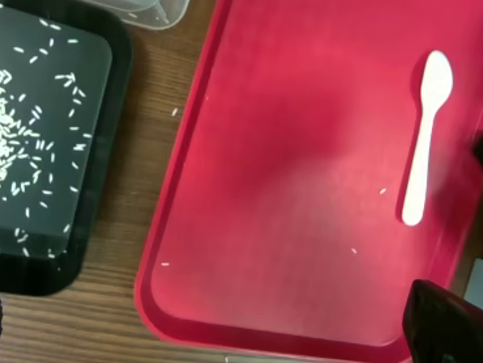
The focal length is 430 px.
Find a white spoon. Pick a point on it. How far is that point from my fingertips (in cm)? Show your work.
Where the fingertips would meet: at (198, 302), depth ~ 9.5 cm
White spoon: at (435, 91), depth ~ 37.6 cm
Ahead = object depth - fingertip depth = 37.6 - 9.5 = 28.1 cm
Right of the fingertips ~ 20.8 cm
Down from the fingertips ~ -8.8 cm
Total distance = sqrt(ahead**2 + right**2 + down**2) = sqrt(28.1**2 + 20.8**2 + (-8.8)**2) = 36.1 cm
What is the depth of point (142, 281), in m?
0.321
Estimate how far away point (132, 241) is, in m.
0.324
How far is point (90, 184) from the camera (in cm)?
30.1
